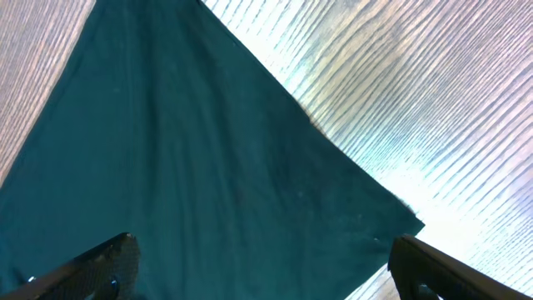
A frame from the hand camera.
(1) How much lateral travel brings the tool tip in line with the dark fabric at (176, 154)?
Solution: It's 3.9 in to the left.
(2) Estimate the distance between the camera and the dark fabric.
Solution: The dark fabric sits about 11.8 in away.
